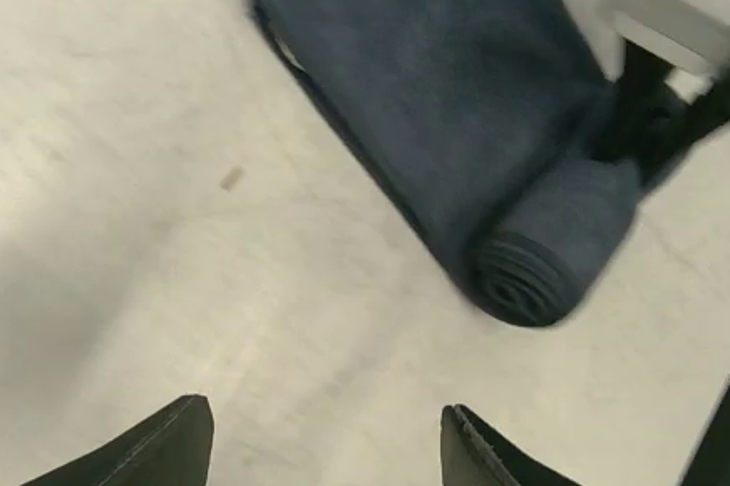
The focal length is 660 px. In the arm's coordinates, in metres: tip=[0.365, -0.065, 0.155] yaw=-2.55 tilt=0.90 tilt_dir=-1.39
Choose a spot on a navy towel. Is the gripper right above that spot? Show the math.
Navy towel: pixel (436, 44)
Going straight down, the gripper lands at: (186, 355)
Error right in the image ≈ 0.122 m
Error up in the image ≈ 0.146 m
Image right, in the arm's axes = (cos(yaw), sin(yaw)) = (cos(-2.55), sin(-2.55)) = (-0.830, -0.558)
Image up, in the arm's axes = (-sin(yaw), cos(yaw)) = (0.558, -0.830)
Move = error right · image right + error up · image up = 0.122 · (-0.830, -0.558) + 0.146 · (0.558, -0.830) = (-0.020, -0.189) m
New position = tip + move = (0.365, -0.065) + (-0.020, -0.189) = (0.345, -0.254) m
Length of the move = √((-0.020)² + (-0.189)²) = 0.190 m
Lined up (within 0.02 m)? 0.190 ≥ 0.02, so no
